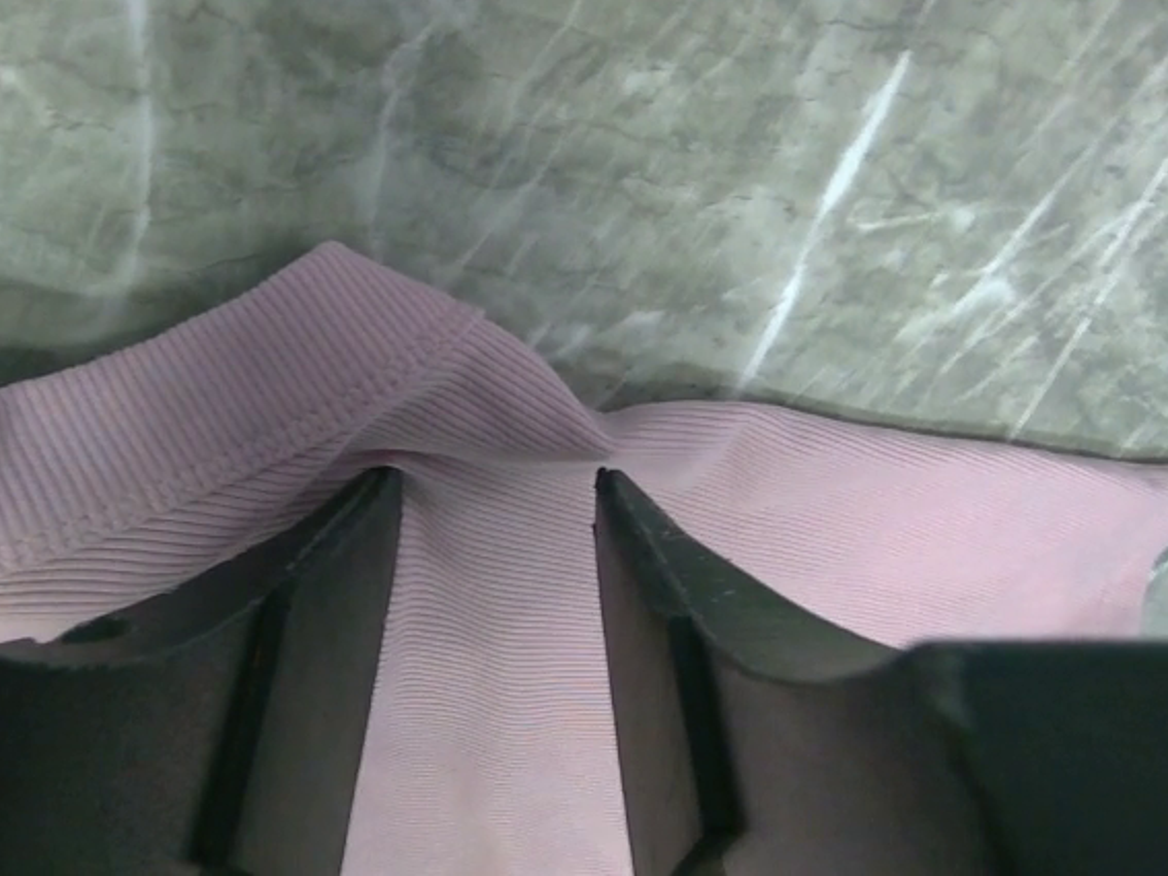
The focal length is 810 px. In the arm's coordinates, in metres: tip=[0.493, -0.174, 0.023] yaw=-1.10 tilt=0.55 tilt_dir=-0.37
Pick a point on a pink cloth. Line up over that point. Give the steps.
Pink cloth: pixel (40, 506)
Spot straight below the gripper: (482, 467)
Error right in the picture: about -0.070 m
Error up in the picture: about 0.020 m (measured in the arm's xy plane; from this camera angle, the point appears below the landing spot)
Picture right, in the arm's axes = (cos(yaw), sin(yaw)) = (cos(-1.10), sin(-1.10)) = (0.454, -0.891)
Picture up, in the arm's axes = (-sin(yaw), cos(yaw)) = (0.891, 0.454)
Move = error right * picture right + error up * picture up = -0.070 * (0.454, -0.891) + 0.020 * (0.891, 0.454) = (-0.014, 0.071) m
New position = tip + move = (0.493, -0.174) + (-0.014, 0.071) = (0.479, -0.103) m
Length of the move = sqrt((-0.014)^2 + 0.071^2) = 0.072 m
Lined up to begin with (within 0.02 m)? 0.072 >= 0.02, so no
